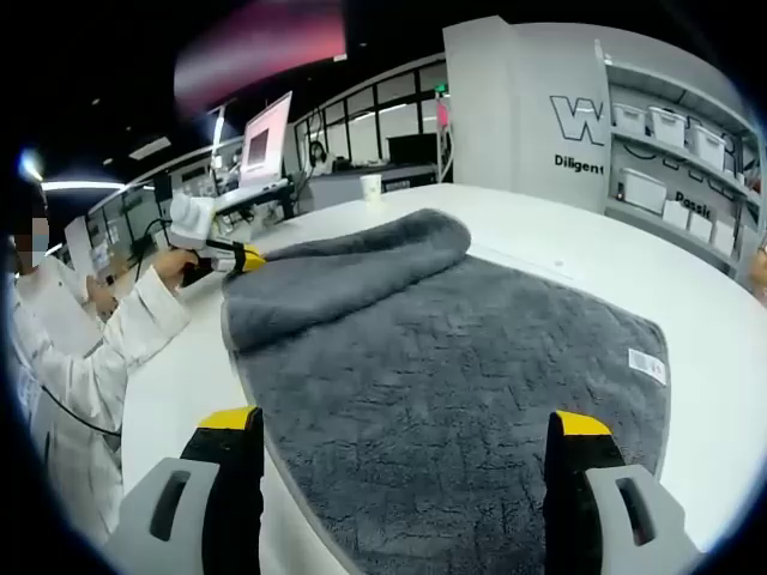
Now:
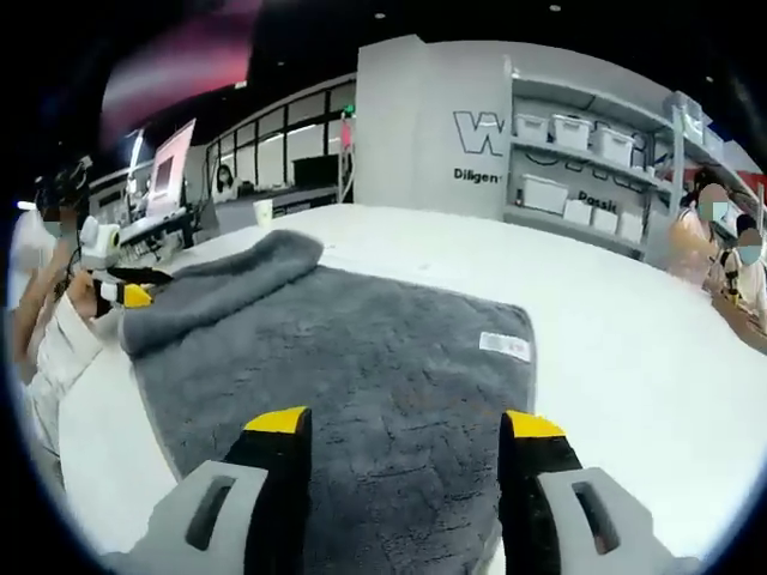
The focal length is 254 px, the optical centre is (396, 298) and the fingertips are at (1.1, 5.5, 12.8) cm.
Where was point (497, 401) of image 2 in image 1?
[644, 427]
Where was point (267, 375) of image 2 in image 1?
[420, 381]
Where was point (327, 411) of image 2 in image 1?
[496, 429]
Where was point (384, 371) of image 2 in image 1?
[549, 385]
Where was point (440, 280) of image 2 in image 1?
[579, 282]
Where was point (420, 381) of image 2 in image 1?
[583, 399]
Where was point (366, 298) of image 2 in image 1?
[512, 295]
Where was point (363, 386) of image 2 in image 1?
[532, 401]
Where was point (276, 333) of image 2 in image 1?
[423, 329]
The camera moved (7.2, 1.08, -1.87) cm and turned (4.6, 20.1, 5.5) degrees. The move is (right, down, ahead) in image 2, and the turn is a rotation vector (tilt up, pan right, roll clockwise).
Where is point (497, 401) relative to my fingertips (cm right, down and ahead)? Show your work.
Same point in image 1: (644, 427)
Lens distortion: too large to triangulate
Depth by eye: about 17.1 cm
Right of the camera: about 7.7 cm
Down from the camera: about 7.9 cm
Offset = (right, down, depth) - fingertips = (7.7, 7.9, 17.1) - (1.1, 5.5, 12.8) = (6.6, 2.4, 4.3) cm
Would closing now pinch that exact spot? no
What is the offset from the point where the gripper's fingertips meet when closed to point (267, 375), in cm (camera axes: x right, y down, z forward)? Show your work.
Same point in image 1: (420, 381)
Lens distortion: too large to triangulate
Depth by eye: about 19.0 cm
Right of the camera: about -11.0 cm
Down from the camera: about 6.6 cm
Offset = (right, down, depth) - fingertips = (-11.0, 6.6, 19.0) - (1.1, 5.5, 12.8) = (-12.1, 1.1, 6.2) cm
Would closing now pinch that exact spot? no
